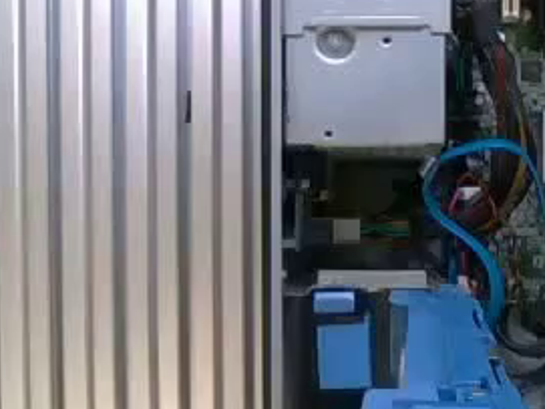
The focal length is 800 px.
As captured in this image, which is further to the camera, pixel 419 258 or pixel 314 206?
pixel 419 258

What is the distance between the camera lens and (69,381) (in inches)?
19.36

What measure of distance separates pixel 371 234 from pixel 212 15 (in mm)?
181

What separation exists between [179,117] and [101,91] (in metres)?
0.049

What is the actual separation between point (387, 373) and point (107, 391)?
22.1 cm

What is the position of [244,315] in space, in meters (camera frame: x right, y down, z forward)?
(-0.016, 0.066, 0.482)

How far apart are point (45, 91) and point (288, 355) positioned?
0.248m

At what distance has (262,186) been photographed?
31.5cm

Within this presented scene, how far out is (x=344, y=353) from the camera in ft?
1.049

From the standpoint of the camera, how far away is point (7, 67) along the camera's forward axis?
1.632 feet

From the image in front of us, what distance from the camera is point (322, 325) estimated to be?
32.1 cm

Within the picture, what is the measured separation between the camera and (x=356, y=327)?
0.320 metres

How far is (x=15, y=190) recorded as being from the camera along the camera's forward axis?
49.6 centimetres

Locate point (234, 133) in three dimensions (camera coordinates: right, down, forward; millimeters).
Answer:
(-21, -42, 484)

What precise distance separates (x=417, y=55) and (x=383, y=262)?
0.120m

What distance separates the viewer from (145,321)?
0.487 m

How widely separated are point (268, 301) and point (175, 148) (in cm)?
19.7

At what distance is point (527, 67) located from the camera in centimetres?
43.7

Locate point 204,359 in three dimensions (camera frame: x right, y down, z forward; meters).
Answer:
(-0.040, 0.093, 0.484)
